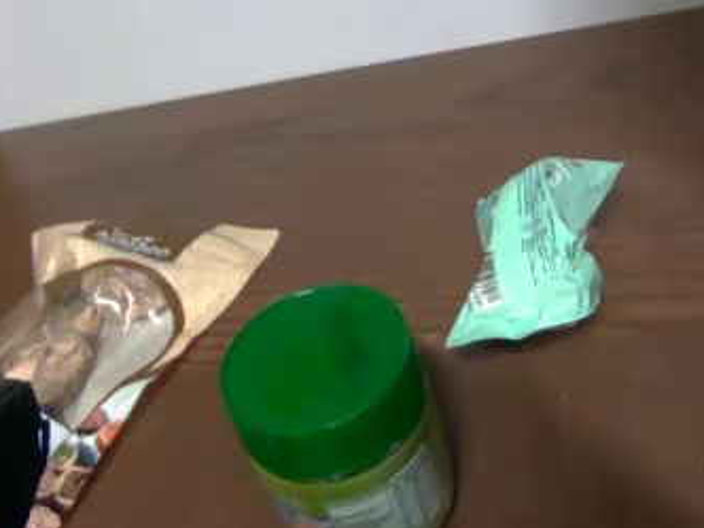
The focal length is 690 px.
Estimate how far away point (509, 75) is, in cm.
55.4
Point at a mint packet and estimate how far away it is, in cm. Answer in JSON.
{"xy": [535, 285], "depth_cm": 29.3}
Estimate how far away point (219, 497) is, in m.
0.290
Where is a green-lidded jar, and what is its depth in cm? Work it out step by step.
Location: (329, 399)
Edges: (253, 458), (430, 399)
Size in the image = sqrt((430 - 253)^2 + (458 - 399)^2) = 187 px
Physical size ≈ 6.0 cm
Depth = focal length * physical size / size in the image = 690 * 6.0 / 187 = 22.1 cm
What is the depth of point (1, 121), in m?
0.725
